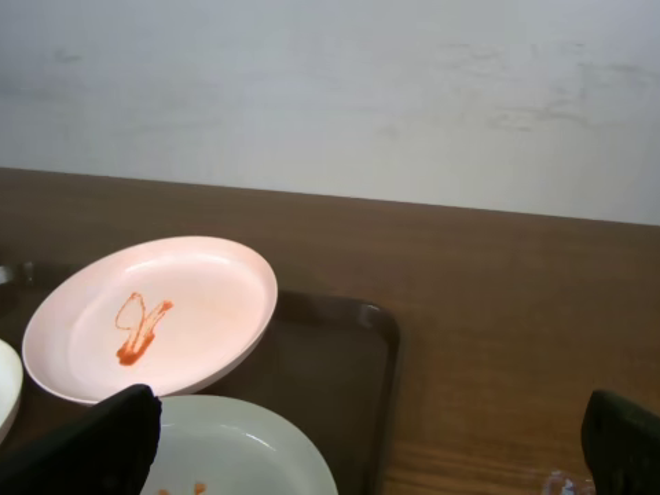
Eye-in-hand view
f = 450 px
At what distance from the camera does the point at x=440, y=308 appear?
40.7cm
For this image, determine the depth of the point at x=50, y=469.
6.8cm
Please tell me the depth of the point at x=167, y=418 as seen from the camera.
28.8cm
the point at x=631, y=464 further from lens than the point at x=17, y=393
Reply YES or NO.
NO
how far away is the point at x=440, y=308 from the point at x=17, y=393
32.3cm
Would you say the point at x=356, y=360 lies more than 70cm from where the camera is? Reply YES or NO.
NO
